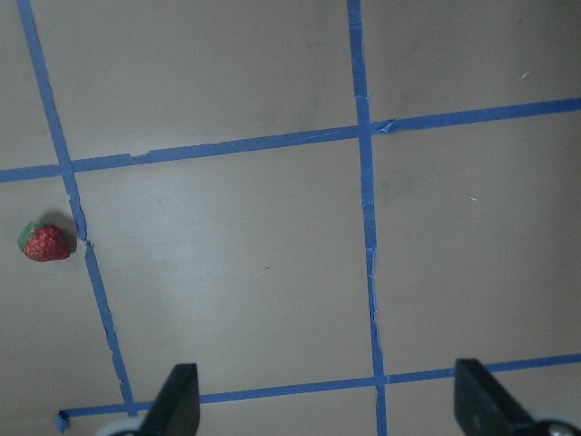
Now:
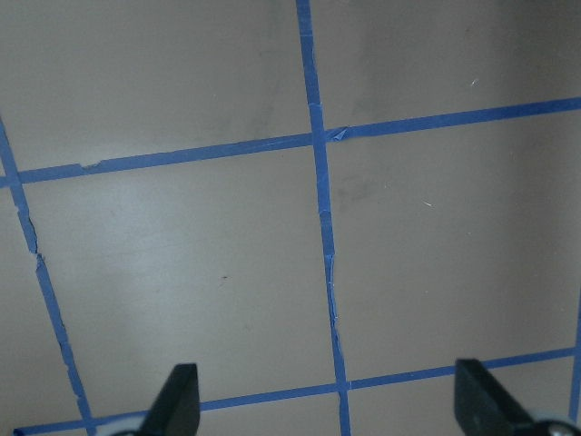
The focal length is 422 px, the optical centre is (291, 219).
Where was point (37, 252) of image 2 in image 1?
[86, 239]
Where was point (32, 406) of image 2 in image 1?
[77, 389]
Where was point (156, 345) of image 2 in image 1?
[197, 333]
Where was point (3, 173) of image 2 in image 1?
[56, 162]
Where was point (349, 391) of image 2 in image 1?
[387, 386]
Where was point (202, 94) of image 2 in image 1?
[251, 86]
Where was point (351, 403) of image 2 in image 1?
[388, 398]
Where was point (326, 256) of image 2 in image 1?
[368, 249]
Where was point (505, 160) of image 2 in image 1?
[554, 155]
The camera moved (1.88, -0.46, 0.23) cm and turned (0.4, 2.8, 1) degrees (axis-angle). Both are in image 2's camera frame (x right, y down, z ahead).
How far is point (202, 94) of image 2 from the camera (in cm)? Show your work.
In image 1: (251, 86)
Lens distortion: small
Without the rotation = (251, 86) rotated by (-0.4, -2.8, -1) degrees = (228, 89)
Disparity in x = 228 - 202 = 26 px
Pixels from centre = 228 - 291 = -63 px
Depth = (focal length * move right - pixels from centre * move ahead) / disparity = (422 * 1.88 - (-63) * 0.23) / 26 = (793.36 - (-14.49)) / 26 = 807.85 / 26 = 31.1 cm
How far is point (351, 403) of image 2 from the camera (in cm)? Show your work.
In image 1: (388, 398)
Lens distortion: small
Without the rotation = (388, 398) rotated by (-0.4, -2.8, -1) degrees = (370, 398)
Disparity in x = 370 - 351 = 19 px
Pixels from centre = 370 - 291 = 79 px
Depth = (focal length * move right - pixels from centre * move ahead) / disparity = (422 * 1.88 - 79 * 0.23) / 19 = (793.36 - 18.17) / 19 = 775.19 / 19 = 40.8 cm
